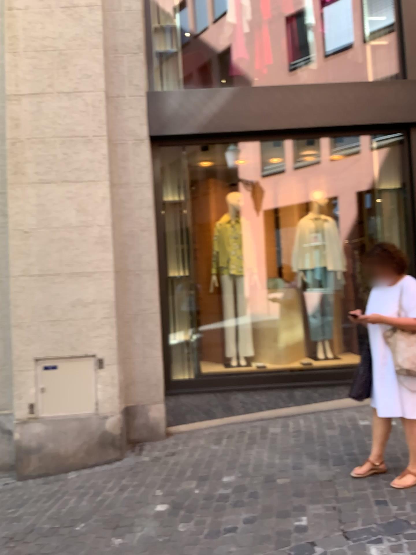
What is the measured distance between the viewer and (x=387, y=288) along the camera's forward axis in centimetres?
303

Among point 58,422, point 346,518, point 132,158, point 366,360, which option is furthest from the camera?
point 132,158

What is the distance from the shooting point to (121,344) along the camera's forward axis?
4574 mm

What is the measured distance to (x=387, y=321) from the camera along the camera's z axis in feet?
9.64

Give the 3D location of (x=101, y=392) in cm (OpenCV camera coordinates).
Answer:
(-98, 107, 430)

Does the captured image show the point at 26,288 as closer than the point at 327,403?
Yes

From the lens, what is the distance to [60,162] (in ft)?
14.6

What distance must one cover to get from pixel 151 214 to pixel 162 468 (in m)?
2.33

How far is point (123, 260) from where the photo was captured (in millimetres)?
4598

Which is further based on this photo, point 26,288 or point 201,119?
point 201,119

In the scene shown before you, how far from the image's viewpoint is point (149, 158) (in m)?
4.64

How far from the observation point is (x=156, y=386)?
466 centimetres

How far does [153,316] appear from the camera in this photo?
4.63 metres

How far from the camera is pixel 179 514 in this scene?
10.2ft

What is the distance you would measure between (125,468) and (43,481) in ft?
2.42

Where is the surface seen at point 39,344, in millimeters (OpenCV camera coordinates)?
(-1563, 633, 4316)

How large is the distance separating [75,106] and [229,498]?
368 centimetres

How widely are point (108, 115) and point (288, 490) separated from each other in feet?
11.9

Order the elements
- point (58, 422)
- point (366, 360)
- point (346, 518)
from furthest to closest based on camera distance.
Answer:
point (58, 422), point (366, 360), point (346, 518)

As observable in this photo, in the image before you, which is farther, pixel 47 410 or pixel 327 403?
pixel 327 403

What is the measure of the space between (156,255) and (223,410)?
1.70 m

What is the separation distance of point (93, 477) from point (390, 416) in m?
2.46

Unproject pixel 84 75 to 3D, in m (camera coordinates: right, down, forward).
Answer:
(-1.20, -1.92, 4.51)
